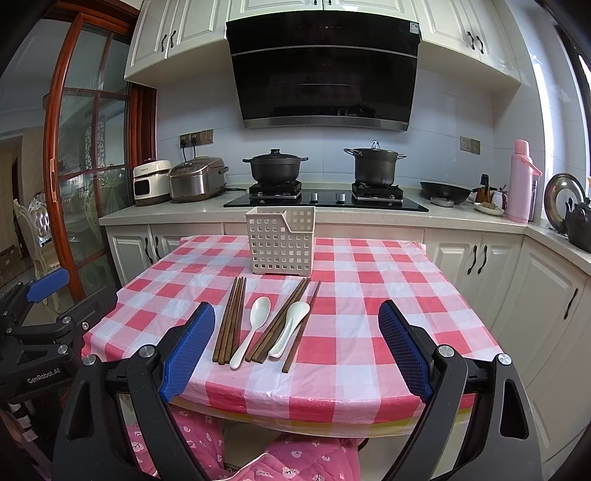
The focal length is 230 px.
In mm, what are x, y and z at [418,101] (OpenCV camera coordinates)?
(728, -859, 1025)

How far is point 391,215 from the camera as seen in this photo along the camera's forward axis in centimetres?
70.8

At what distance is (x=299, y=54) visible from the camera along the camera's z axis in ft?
2.588

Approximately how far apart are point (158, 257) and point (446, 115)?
178.0cm

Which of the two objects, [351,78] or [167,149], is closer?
[351,78]

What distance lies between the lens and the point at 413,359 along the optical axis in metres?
0.073

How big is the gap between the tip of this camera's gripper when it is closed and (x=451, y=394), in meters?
0.095

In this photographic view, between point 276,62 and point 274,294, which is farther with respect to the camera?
point 276,62

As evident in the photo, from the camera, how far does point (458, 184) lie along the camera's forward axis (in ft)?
3.797

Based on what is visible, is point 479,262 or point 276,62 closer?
point 479,262

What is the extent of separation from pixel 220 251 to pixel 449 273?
87.5cm

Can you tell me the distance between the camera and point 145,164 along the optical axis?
97.9 cm

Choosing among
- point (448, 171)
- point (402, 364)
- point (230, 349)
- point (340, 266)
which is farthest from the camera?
point (448, 171)

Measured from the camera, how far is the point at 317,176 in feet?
4.181

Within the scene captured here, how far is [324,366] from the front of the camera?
0.279m

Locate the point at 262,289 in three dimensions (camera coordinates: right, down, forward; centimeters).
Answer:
(-7.4, 9.4, 47.3)

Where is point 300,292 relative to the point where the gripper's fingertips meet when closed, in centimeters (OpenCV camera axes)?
(0.6, 6.0, 32.2)

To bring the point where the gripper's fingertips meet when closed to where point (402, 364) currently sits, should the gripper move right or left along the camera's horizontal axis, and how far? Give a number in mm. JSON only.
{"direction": "right", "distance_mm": 45}

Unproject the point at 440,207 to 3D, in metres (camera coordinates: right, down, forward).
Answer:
(0.627, -0.161, 0.846)

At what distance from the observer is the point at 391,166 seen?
88.4 centimetres

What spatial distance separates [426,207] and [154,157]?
1.694 metres

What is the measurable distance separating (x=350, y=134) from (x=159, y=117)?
1.319m

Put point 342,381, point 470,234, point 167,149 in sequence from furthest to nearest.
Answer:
point 167,149
point 470,234
point 342,381

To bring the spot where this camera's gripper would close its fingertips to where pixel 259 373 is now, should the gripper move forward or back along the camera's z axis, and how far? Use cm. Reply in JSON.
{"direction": "forward", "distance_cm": 13.8}

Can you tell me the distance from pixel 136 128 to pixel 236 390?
5.604ft

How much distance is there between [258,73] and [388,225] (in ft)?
3.041

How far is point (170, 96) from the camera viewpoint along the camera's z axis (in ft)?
3.802
